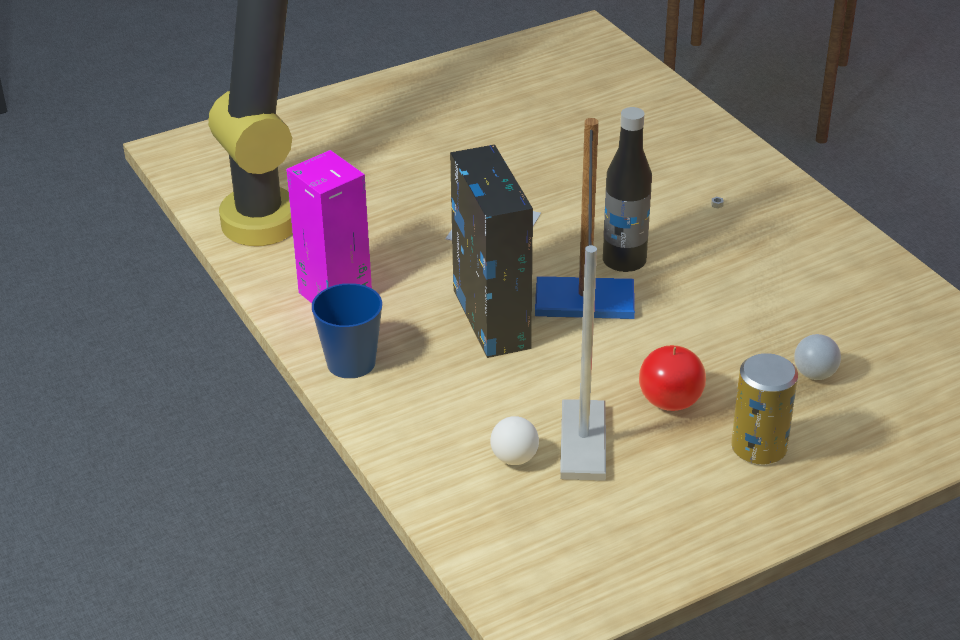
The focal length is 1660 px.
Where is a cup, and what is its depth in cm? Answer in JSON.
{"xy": [348, 328], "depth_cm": 200.5}
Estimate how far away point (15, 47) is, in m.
4.363
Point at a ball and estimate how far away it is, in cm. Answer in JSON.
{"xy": [817, 357], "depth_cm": 202.4}
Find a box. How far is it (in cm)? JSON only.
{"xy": [492, 250], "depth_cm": 199.7}
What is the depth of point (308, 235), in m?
2.115
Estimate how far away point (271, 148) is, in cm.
221.4
